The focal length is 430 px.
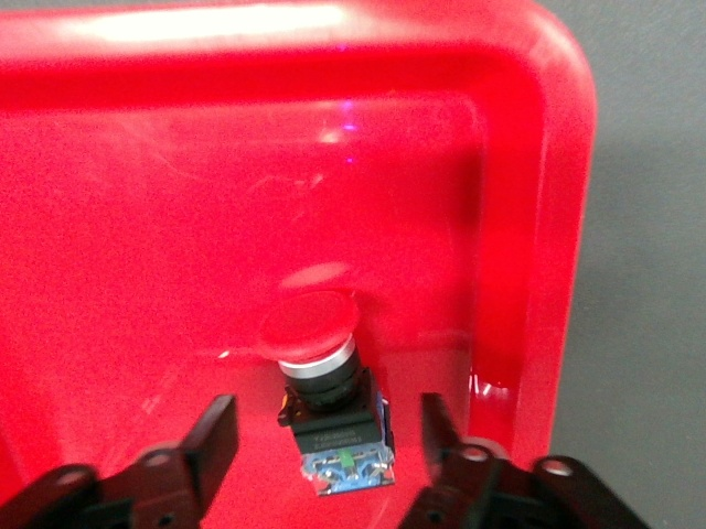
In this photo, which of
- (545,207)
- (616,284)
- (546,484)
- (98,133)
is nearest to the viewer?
(546,484)

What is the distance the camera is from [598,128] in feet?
0.487

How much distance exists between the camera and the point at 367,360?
0.183m

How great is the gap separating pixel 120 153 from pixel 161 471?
109 mm

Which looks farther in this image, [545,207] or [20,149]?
[20,149]

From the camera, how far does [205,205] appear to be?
0.159 meters

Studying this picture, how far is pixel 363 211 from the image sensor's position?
159 millimetres

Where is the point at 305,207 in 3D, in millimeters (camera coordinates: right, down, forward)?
(-19, -23, 159)

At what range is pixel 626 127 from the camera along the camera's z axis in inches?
5.84

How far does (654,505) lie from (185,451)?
0.230m

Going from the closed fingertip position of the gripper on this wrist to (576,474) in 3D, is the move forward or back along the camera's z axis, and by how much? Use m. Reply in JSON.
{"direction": "back", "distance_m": 0.064}

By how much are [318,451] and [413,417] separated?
1.97 inches

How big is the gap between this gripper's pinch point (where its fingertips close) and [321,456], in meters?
0.012

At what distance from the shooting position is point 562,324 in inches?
5.62

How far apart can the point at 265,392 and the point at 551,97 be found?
0.157 m

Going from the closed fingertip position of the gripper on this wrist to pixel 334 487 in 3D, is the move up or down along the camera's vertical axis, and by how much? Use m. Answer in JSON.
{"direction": "down", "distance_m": 0.026}

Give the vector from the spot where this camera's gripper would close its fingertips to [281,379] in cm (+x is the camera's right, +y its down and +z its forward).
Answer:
(-2.2, -1.4, 2.3)

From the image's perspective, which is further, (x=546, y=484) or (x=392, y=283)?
(x=392, y=283)

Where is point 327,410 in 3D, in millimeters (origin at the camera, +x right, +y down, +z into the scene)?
(-11, 53, 160)

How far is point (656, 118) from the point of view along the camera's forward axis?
14.7 centimetres

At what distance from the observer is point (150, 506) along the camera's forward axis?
8.7cm

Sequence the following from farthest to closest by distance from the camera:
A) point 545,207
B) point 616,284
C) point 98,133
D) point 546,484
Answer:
1. point 616,284
2. point 98,133
3. point 545,207
4. point 546,484

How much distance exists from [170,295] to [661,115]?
0.635ft

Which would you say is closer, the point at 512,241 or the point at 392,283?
the point at 512,241

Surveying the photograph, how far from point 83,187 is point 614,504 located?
0.615ft

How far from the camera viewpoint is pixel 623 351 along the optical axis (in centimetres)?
18.1

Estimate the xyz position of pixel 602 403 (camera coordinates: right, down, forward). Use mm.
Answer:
(111, 61, 192)
